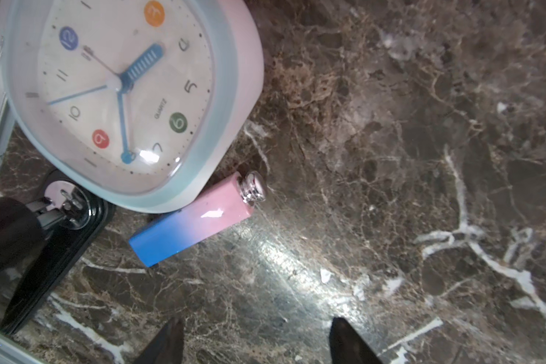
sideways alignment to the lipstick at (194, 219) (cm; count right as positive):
-3.2
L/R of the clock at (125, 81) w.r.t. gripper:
left
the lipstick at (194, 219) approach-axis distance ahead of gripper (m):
0.044
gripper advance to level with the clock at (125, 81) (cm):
4.1
